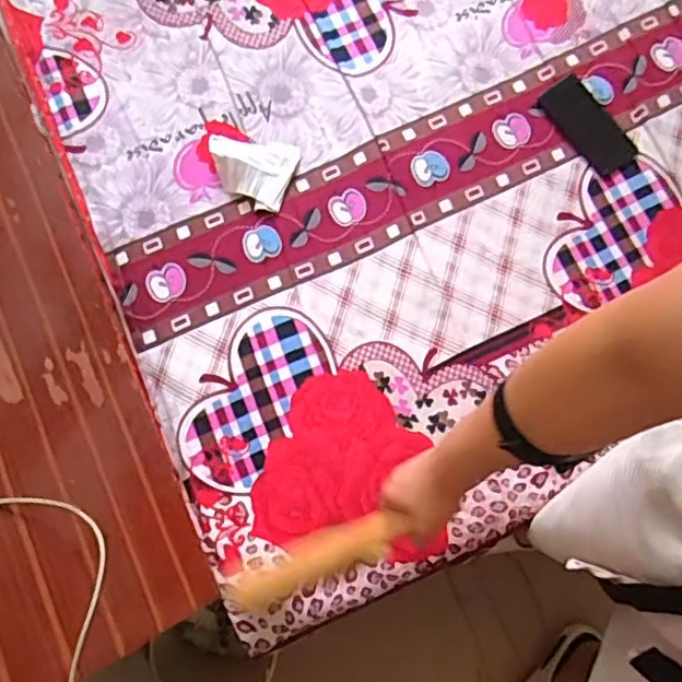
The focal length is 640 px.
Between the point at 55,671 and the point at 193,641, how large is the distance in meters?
0.715

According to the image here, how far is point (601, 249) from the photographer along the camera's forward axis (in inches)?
38.73

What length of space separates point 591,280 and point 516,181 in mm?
191

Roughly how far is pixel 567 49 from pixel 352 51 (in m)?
0.352

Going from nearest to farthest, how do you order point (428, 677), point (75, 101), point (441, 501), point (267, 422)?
point (441, 501)
point (267, 422)
point (75, 101)
point (428, 677)

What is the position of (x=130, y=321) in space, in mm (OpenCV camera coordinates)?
(-312, -28, 955)

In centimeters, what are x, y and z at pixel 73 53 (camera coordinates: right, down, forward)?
(-43.3, -46.6, 104.0)

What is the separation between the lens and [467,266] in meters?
0.976

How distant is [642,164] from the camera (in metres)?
1.016

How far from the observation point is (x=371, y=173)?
3.309ft

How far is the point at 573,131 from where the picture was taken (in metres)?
1.022

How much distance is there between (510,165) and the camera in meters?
1.015

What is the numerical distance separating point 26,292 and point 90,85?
0.434 m

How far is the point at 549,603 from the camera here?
51.31 inches

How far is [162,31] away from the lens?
1.059m

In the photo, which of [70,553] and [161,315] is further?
[161,315]

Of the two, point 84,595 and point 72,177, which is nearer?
point 84,595

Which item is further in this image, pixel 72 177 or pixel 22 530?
pixel 72 177

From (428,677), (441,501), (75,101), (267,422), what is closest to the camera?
(441,501)

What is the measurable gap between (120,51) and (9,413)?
666 mm

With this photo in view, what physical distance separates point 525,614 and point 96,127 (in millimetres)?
1209

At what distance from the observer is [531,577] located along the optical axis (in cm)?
131.0

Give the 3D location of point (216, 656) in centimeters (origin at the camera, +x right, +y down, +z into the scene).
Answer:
(-23.8, 60.5, 123.9)
